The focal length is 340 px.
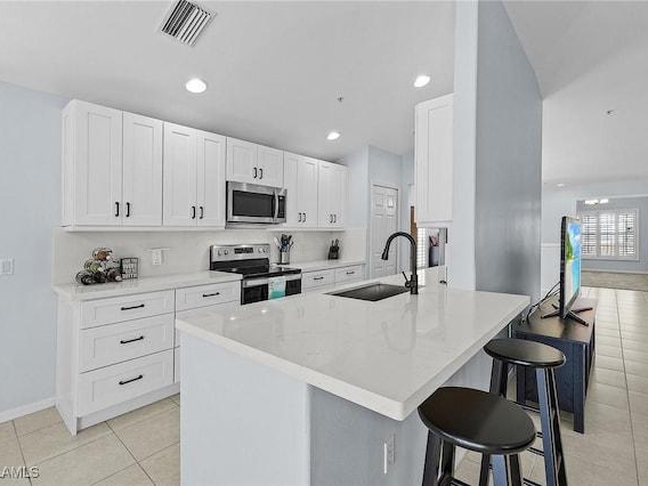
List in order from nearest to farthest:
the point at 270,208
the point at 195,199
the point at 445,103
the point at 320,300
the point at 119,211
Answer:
1. the point at 320,300
2. the point at 445,103
3. the point at 119,211
4. the point at 195,199
5. the point at 270,208

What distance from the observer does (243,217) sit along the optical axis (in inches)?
138

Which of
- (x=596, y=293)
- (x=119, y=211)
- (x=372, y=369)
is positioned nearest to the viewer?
(x=372, y=369)

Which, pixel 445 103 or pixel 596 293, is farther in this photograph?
pixel 596 293

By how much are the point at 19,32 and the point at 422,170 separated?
8.57ft

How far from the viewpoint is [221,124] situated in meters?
3.50

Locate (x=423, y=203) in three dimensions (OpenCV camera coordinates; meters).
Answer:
(0.69, -0.27, 2.37)

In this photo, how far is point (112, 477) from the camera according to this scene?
1.84 metres

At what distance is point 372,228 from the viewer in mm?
4919

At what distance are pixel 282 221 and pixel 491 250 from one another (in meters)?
2.34

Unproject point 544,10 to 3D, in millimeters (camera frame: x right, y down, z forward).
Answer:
(1576, -1655, 2449)

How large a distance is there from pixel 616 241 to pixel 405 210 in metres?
9.37

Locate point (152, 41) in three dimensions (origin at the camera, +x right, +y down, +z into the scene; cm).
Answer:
(-115, -135, 231)

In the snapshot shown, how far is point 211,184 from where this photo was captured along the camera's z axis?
328 centimetres

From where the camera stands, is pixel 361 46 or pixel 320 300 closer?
pixel 320 300

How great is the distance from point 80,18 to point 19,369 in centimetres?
238

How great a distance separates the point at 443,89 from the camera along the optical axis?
12.2ft

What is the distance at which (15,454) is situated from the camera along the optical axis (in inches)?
80.2

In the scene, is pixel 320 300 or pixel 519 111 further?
pixel 519 111

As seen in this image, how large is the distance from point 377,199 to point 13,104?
3.94m

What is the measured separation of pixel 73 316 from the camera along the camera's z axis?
2309 mm

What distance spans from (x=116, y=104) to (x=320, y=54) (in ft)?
5.59

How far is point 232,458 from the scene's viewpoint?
116cm
